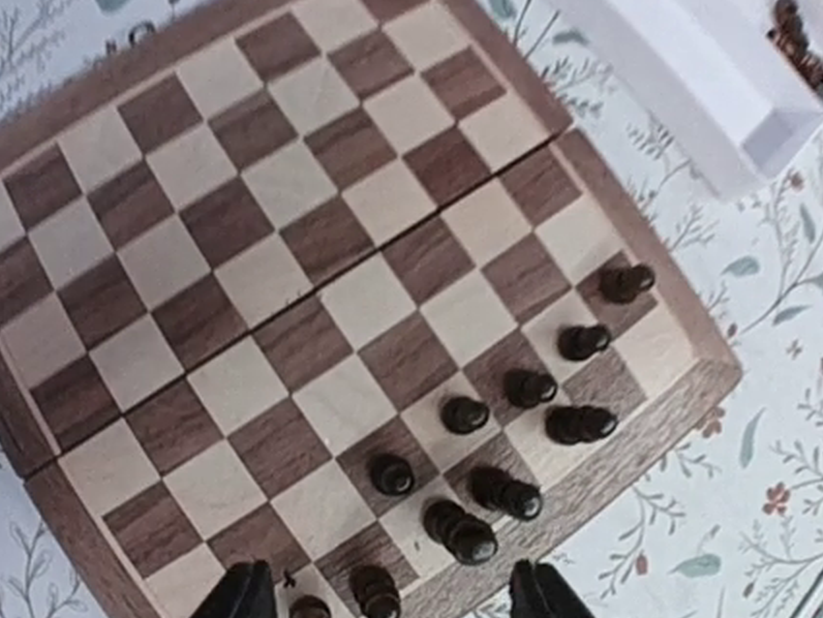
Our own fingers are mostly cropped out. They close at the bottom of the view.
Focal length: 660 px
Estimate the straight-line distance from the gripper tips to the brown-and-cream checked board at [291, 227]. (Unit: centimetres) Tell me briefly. The brown-and-cream checked board at [291, 227] is 18.8 centimetres away.
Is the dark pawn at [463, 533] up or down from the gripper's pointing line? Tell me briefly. Move the gripper down.
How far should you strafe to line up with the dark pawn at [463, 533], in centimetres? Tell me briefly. Just about 2.3 centimetres to the right.
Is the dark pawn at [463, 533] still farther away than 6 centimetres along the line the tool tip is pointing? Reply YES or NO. YES
